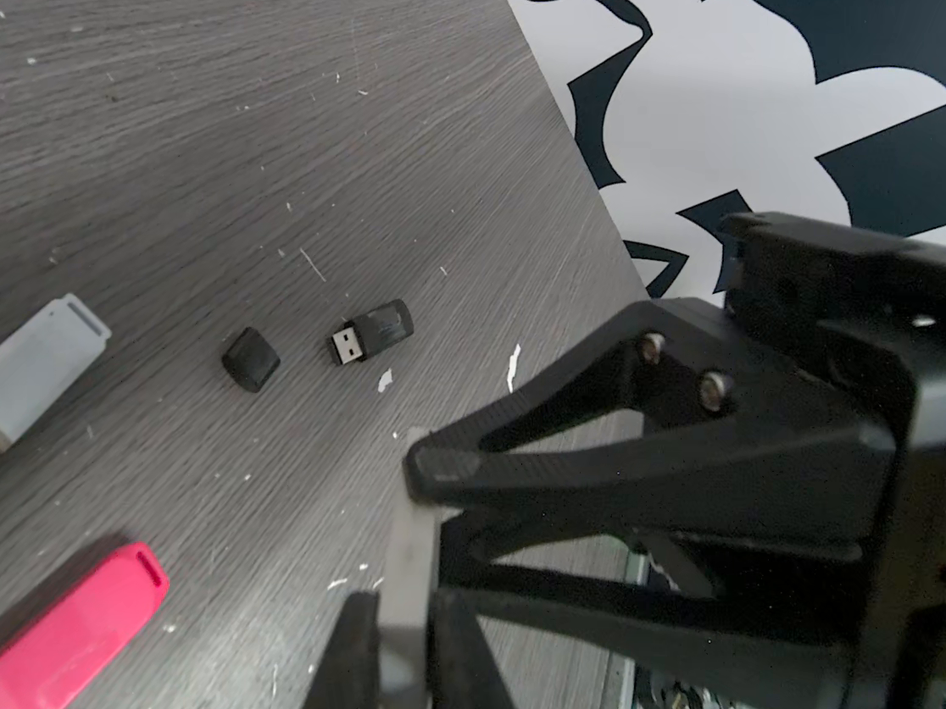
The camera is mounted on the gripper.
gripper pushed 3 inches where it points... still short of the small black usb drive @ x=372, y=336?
Yes
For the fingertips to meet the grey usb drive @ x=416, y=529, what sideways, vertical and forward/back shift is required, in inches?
Right by 0.1 inches, then up by 0.3 inches, then forward by 0.5 inches
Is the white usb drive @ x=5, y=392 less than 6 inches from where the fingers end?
Yes
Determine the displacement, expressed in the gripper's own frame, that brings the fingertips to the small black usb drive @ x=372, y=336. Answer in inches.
Left by 0.4 inches, then down by 1.4 inches, then forward by 6.0 inches
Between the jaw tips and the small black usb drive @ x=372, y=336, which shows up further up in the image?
The small black usb drive @ x=372, y=336
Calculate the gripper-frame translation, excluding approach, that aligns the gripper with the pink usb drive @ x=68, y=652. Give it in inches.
Left by 3.0 inches, then down by 1.5 inches
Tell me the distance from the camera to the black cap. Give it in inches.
Approx. 7.8 inches
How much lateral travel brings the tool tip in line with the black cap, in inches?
Left by 2.0 inches
